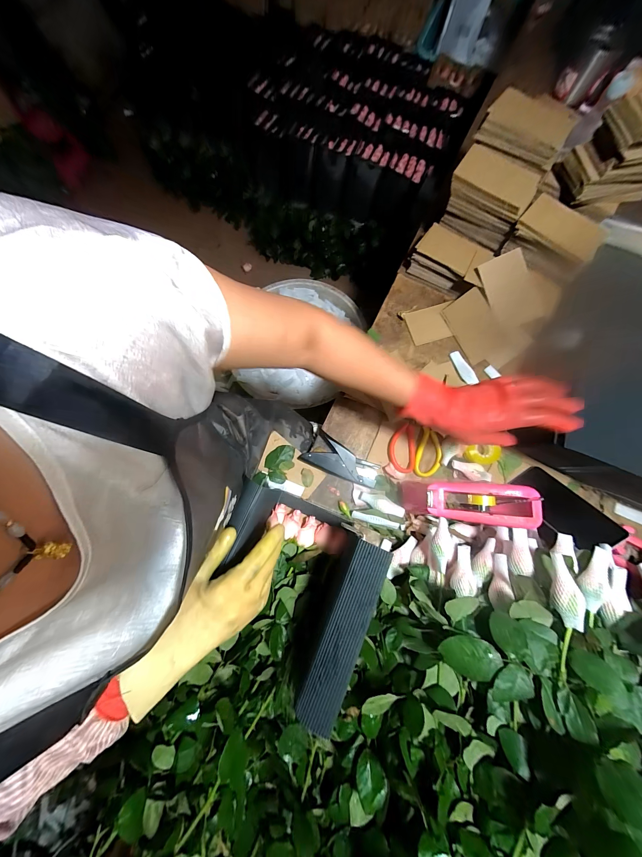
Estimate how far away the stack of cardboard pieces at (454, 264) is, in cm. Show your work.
Edges: (412, 249), (480, 284)
True span ≈ 16.6 cm
Span in pixels = sqrt((480 - 412)^2 + (284 - 249)^2) = 76 px
Focal length ≈ 280 px
Depth = focal length * true span / span in pixels = 280 * 16.6 / 76 = 61.2 cm
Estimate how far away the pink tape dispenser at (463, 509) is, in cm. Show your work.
Edges: (399, 495), (542, 510)
True span ≈ 25.4 cm
Span in pixels = sqrt((542 - 399)^2 + (510 - 495)^2) = 144 px
Depth = focal length * true span / span in pixels = 280 * 25.4 / 144 = 49.4 cm
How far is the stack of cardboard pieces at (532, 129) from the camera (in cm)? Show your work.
Edges: (488, 108), (562, 146)
True span ≈ 14.9 cm
Span in pixels = sqrt((562 - 488)^2 + (146 - 108)^2) = 83 px
Depth = focal length * true span / span in pixels = 280 * 14.9 / 83 = 50.3 cm
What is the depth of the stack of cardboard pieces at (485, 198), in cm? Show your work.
Edges: (510, 157), (463, 236)
True span ≈ 18.1 cm
Span in pixels = sqrt((510 - 463)^2 + (236 - 157)^2) = 92 px
Depth = focal length * true span / span in pixels = 280 * 18.1 / 92 = 55.1 cm
